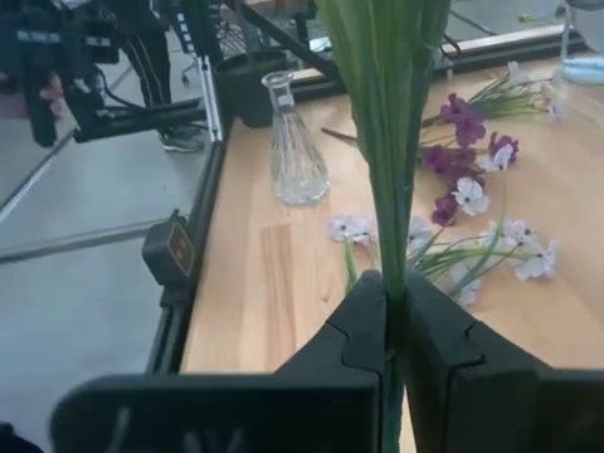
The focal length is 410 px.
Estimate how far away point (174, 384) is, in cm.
3.4
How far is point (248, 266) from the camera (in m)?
0.416
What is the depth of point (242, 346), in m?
0.337
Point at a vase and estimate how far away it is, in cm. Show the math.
Pixel: (297, 162)
Opposite edges: (288, 72), (302, 204)
Apparent size = √((302 - 288)² + (204 - 72)²) = 133 px
Actual size ≈ 15.0 cm
Distance = focal length · actual size / apparent size = 410 · 15.0 / 133 = 46.2 cm
